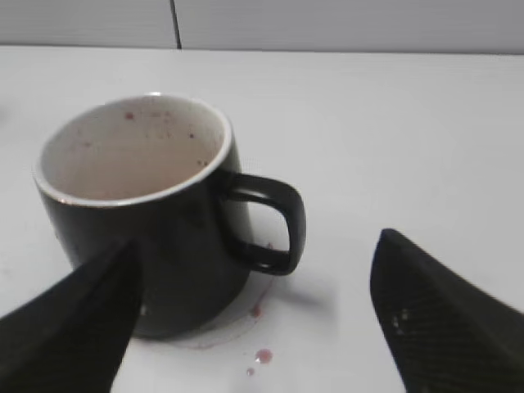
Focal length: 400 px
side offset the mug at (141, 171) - left by 6.2 centimeters
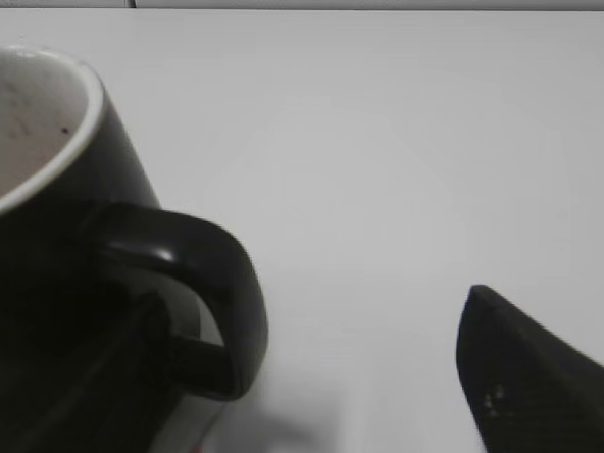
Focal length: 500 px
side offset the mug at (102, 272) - left by 4.4 centimeters
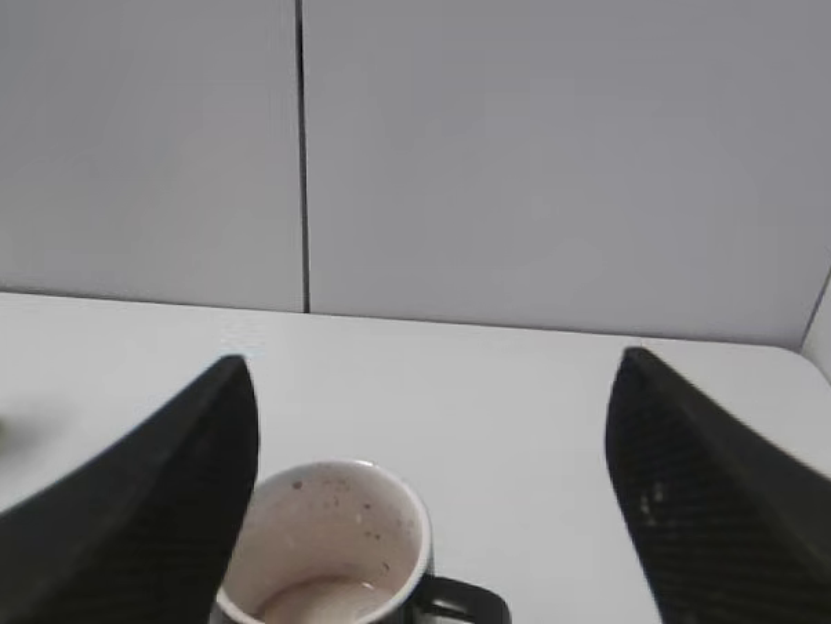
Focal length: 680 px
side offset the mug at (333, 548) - left by 4.5 centimeters
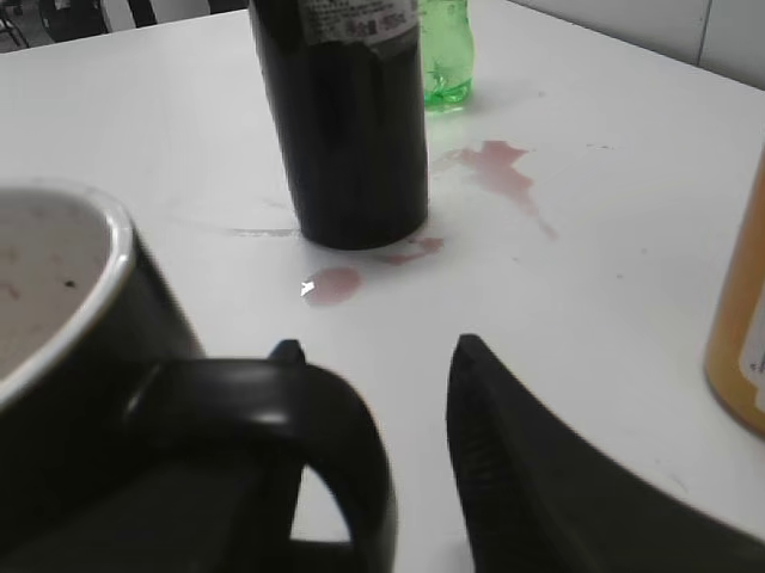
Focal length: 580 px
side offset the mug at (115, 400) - left by 3.4 centimeters
